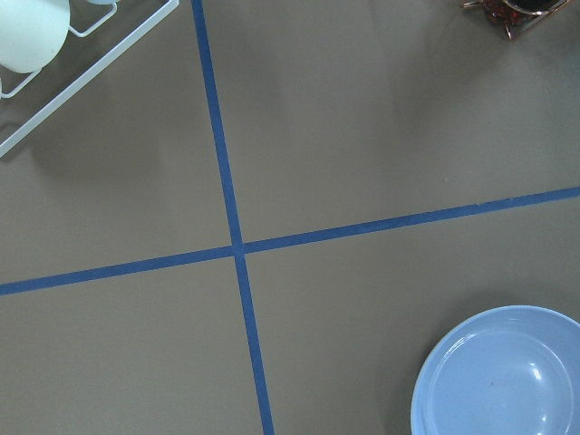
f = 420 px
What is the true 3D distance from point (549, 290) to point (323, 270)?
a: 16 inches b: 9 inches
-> b: 9 inches
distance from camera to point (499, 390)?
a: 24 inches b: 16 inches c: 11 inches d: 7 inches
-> b: 16 inches
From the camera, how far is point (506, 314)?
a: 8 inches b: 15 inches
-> b: 15 inches
